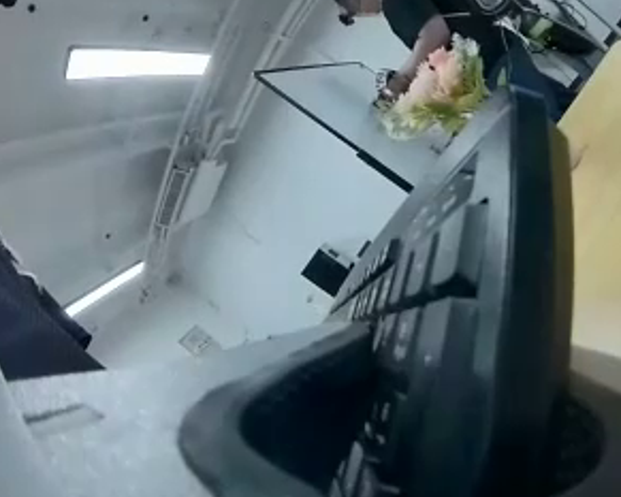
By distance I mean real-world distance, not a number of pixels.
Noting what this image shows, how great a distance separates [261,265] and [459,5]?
4376 millimetres

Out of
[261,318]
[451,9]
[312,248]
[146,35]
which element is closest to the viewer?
[451,9]

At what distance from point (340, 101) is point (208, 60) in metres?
1.872

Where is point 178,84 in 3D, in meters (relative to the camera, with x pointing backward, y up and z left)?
(-3.562, 1.792, 1.647)

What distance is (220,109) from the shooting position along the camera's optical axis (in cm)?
382.5

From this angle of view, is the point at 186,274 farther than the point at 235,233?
Yes

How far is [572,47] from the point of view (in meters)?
0.931

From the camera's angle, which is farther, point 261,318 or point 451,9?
point 261,318

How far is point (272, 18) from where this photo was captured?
3.142 meters

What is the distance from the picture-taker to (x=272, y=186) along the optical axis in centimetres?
434.7

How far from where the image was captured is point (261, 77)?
1344 mm

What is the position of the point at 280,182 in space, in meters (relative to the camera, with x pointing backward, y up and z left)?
(-4.257, 0.837, 0.404)

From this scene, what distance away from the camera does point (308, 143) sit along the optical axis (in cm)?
385.0

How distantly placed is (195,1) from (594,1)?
440.0cm

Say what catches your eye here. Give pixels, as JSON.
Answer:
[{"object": "keyboard", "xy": [479, 286]}]

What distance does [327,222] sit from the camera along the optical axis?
4206 mm

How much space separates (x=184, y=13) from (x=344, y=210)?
9.613ft

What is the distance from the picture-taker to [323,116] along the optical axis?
1.338m
